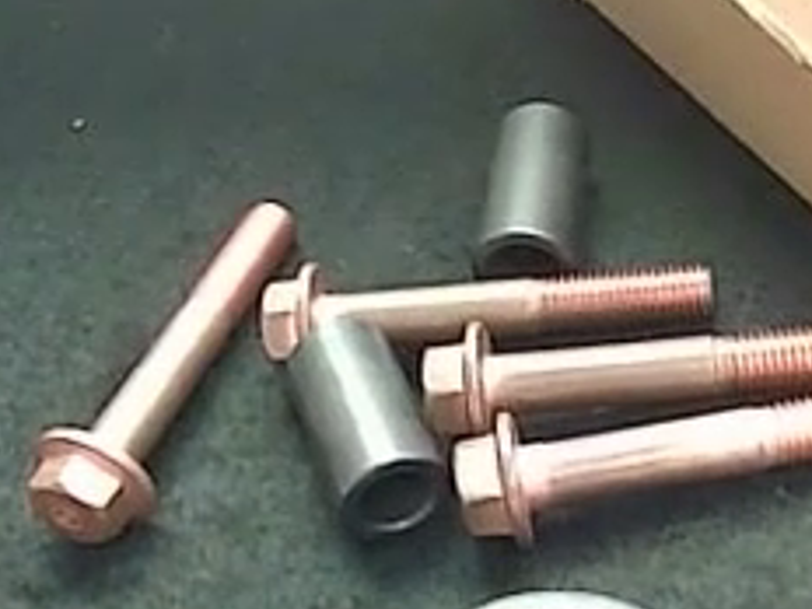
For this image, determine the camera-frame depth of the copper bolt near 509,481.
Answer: Approx. 23.9 centimetres
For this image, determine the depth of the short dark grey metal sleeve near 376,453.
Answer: Approx. 24.5 centimetres
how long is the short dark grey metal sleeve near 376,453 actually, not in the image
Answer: Approx. 3.7 centimetres
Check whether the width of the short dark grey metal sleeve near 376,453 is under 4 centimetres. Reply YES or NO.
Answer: YES
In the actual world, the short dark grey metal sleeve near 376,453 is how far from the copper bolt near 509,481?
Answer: Approx. 2.2 centimetres
